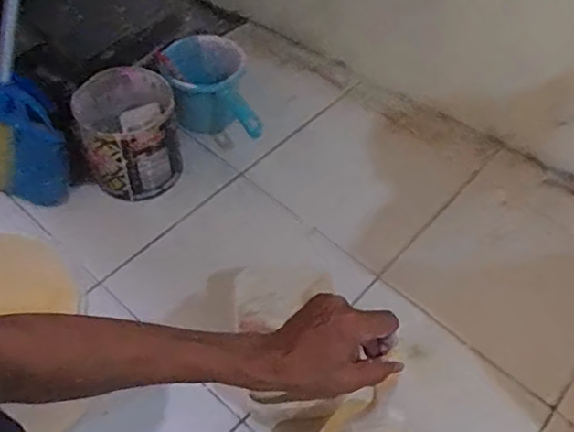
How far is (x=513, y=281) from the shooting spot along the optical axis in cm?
87.9

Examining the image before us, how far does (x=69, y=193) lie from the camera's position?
2.968ft

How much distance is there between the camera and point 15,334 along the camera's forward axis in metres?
0.450

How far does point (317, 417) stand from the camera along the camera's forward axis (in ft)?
2.385

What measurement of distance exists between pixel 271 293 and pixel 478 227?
35.6 cm

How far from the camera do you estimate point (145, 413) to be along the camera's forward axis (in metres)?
0.727

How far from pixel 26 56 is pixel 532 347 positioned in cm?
99.4

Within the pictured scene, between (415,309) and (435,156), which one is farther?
(435,156)

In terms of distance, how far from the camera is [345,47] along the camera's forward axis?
1115mm

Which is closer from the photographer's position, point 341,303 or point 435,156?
point 341,303

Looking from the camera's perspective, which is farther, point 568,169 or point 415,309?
point 568,169

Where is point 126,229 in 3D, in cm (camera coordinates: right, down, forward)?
(-24.4, 2.0, 88.9)

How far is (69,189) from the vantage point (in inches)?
35.63

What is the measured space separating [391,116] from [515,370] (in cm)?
50.0

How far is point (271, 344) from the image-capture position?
1.613 feet

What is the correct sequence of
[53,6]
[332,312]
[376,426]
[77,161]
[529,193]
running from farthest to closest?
1. [53,6]
2. [529,193]
3. [77,161]
4. [376,426]
5. [332,312]

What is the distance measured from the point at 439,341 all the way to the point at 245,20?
0.729 meters

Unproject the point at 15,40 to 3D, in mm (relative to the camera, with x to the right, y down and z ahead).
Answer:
(-496, -321, 1073)

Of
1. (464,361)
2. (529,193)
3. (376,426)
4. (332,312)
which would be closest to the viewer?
(332,312)

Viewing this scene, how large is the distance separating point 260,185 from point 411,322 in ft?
1.088

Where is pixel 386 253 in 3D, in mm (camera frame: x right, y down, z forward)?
(154, 57, 909)

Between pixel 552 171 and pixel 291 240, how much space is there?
48.4 centimetres

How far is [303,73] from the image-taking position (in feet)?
3.678
